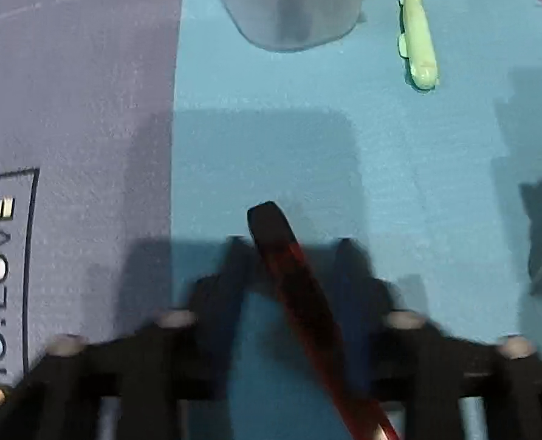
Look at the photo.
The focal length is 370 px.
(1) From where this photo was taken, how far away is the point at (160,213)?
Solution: about 13.6 cm
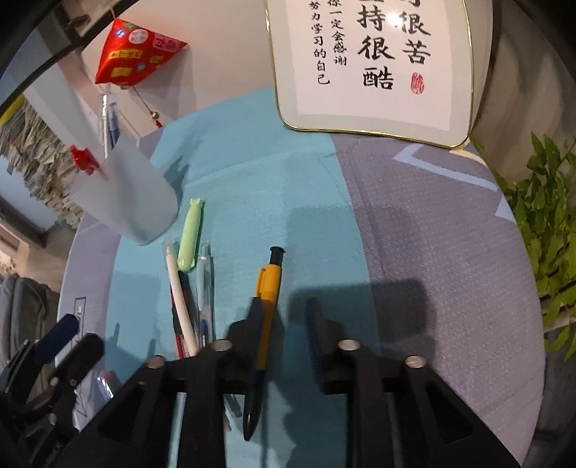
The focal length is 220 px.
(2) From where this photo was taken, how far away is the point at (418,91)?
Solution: about 13.3 cm
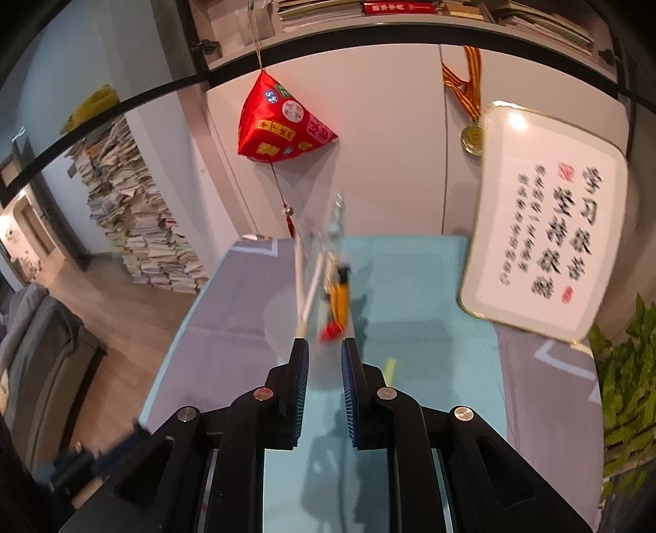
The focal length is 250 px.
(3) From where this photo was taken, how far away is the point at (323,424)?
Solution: about 21.8 cm
